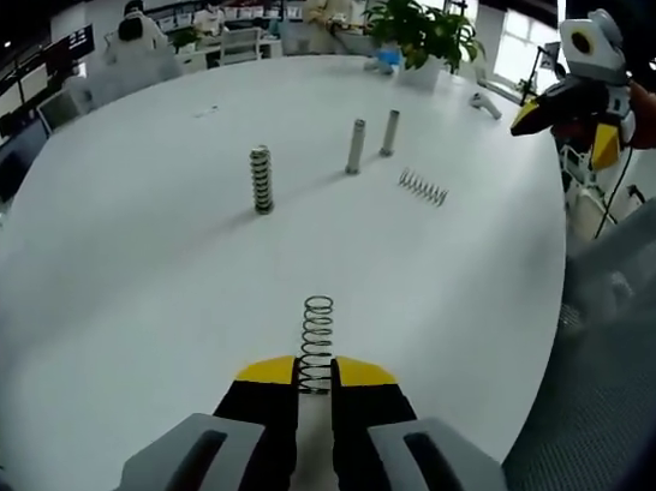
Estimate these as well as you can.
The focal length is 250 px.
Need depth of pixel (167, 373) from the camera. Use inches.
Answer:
4.5
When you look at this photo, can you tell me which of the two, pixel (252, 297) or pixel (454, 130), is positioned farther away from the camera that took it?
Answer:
pixel (454, 130)
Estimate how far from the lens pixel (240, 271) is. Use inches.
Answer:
6.6
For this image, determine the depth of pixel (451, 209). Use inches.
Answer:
9.4
